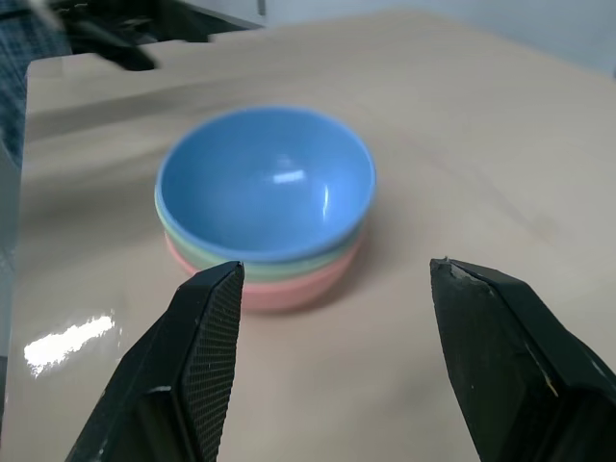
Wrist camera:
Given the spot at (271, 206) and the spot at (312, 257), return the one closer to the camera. The spot at (312, 257).
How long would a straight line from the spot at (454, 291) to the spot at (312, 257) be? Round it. About 12 cm.
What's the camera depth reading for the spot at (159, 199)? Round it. About 22 cm.
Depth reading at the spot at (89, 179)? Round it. About 37 cm.
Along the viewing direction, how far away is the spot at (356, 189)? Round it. About 26 cm.
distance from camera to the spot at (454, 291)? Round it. About 9 cm.
